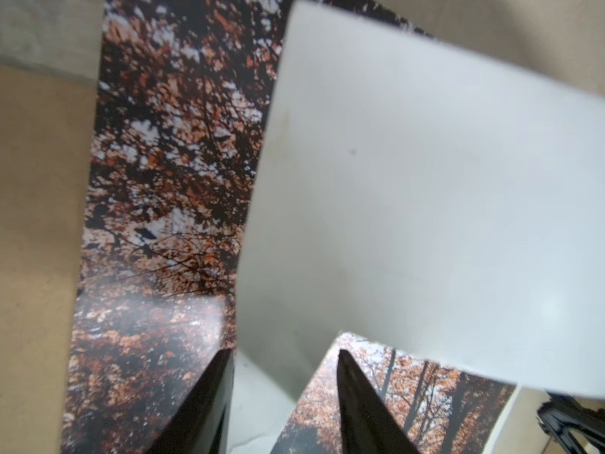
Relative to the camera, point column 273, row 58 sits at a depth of 3.7 inches.
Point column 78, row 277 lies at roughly 3.5 inches from the camera.
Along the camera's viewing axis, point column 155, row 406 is 4.5 inches out.
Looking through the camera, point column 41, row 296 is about 3.4 inches away.
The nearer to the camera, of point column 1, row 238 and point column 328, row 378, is point column 1, row 238.
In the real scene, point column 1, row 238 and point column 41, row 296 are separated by 0.9 inches, point to point.
